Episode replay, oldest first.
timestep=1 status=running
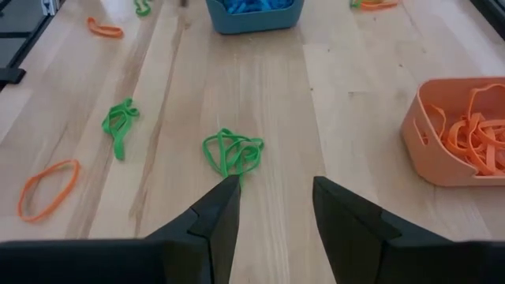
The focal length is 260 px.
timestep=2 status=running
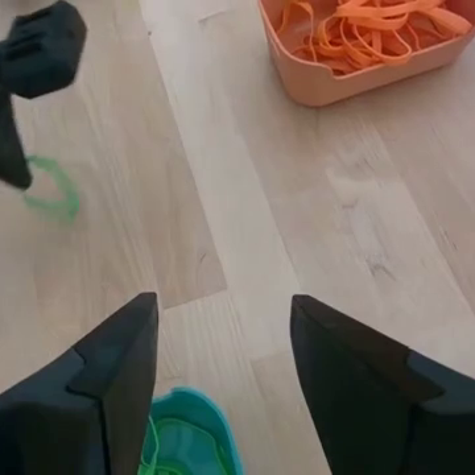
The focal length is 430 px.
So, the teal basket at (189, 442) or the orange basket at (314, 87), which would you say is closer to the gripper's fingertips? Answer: teal basket
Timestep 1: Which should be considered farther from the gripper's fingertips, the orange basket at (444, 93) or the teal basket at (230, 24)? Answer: teal basket
